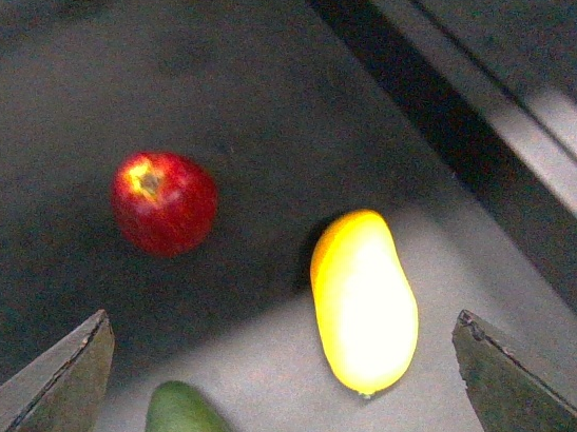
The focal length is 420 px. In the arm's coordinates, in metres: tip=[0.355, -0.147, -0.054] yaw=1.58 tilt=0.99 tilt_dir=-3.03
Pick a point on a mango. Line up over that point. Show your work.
Mango: pixel (364, 298)
Where the gripper would land: (295, 394)
Error right in the image ≈ 0.046 m
Error up in the image ≈ 0.053 m
Image right, in the arm's axes = (cos(yaw), sin(yaw)) = (cos(1.58), sin(1.58)) = (-0.009, 1.000)
Image up, in the arm's axes = (-sin(yaw), cos(yaw)) = (-1.000, -0.009)
Move = error right × image right + error up × image up = 0.046 × (-0.009, 1.000) + 0.053 × (-1.000, -0.009) = (-0.053, 0.046) m
Goal = tip + move = (0.355, -0.147) + (-0.053, 0.046) = (0.302, -0.101) m
Length of the move = √((-0.053)² + 0.046²) = 0.070 m
Already lined up (within 0.02 m)? 0.070 ≥ 0.02, so no
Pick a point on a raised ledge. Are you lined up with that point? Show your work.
Raised ledge: pixel (493, 108)
Where the gripper would land: (295, 394)
Error right in the image ≈ 0.141 m
Error up in the image ≈ 0.171 m
Image right, in the arm's axes = (cos(yaw), sin(yaw)) = (cos(1.58), sin(1.58)) = (-0.009, 1.000)
Image up, in the arm's axes = (-sin(yaw), cos(yaw)) = (-1.000, -0.009)
Move = error right × image right + error up × image up = 0.141 × (-0.009, 1.000) + 0.171 × (-1.000, -0.009) = (-0.172, 0.139) m
Goal = tip + move = (0.355, -0.147) + (-0.172, 0.139) = (0.183, -0.008) m
Length of the move = √((-0.172)² + 0.139²) = 0.221 m
Lined up (within 0.02 m)? 0.221 ≥ 0.02, so no
